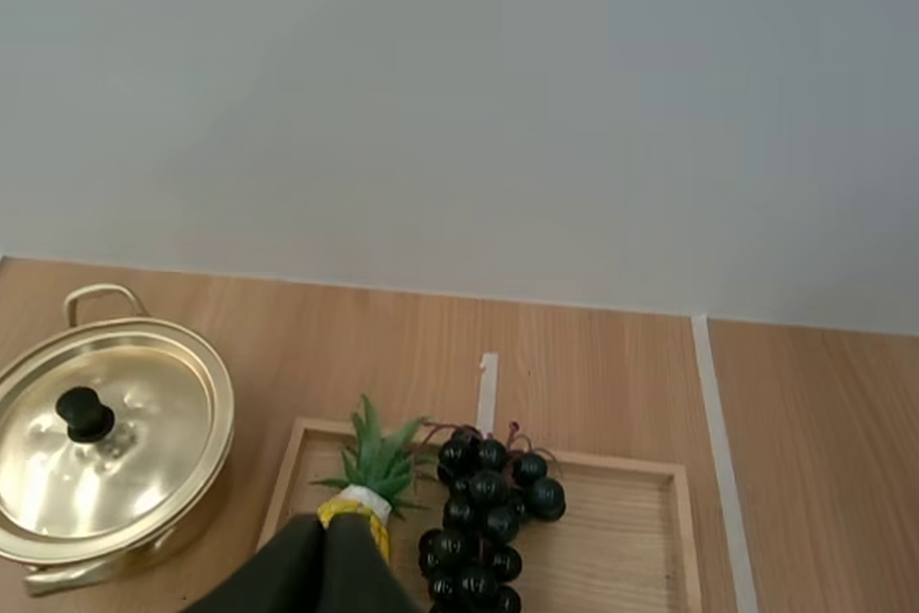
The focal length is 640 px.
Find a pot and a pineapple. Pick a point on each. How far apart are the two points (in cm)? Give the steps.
Pot: at (91, 435), depth ~ 37.0 cm
Pineapple: at (358, 491), depth ~ 37.0 cm
Difference across the image ~ 15.8 cm
Depth difference = 37.0 - 37.0 = 0.0 cm
Straight-line distance = sqrt(difference across the image**2 + depth difference**2) = sqrt(15.8**2 + 0.0**2) = 15.8 cm
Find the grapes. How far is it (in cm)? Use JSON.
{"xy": [481, 536], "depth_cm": 35.8}
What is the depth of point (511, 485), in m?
0.387
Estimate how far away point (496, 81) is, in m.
0.379
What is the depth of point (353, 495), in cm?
36.8
